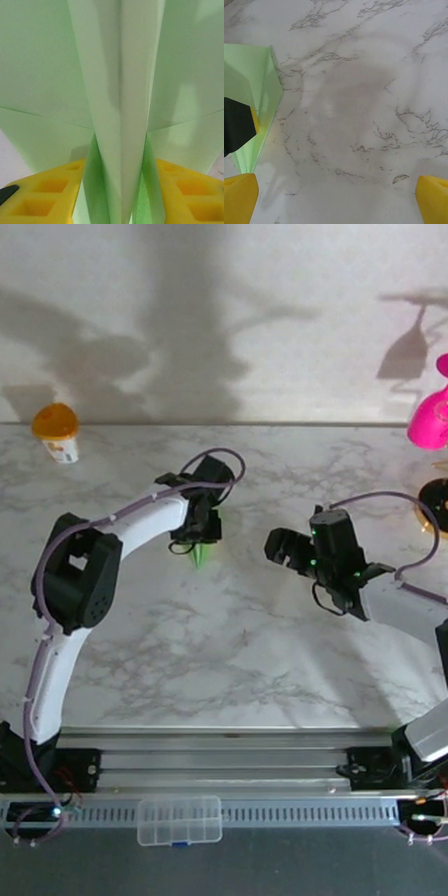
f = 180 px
Does the hand's line of travel pass the pale green folded paper plane at [121, 93] at a distance of 3 cm or less? (Y/N)

N

